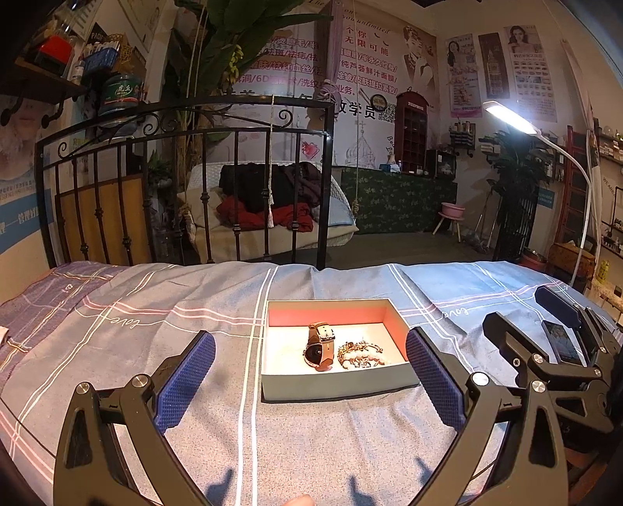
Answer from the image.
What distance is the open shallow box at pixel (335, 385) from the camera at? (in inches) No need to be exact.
9 in.

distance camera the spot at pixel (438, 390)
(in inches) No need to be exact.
3 in.

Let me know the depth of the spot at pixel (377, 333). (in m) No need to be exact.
0.36 m.

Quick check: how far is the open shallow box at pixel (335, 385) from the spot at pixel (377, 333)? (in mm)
153 mm.

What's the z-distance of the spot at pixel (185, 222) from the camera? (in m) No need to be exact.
1.23 m.

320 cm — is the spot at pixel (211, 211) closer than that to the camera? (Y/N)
Y.

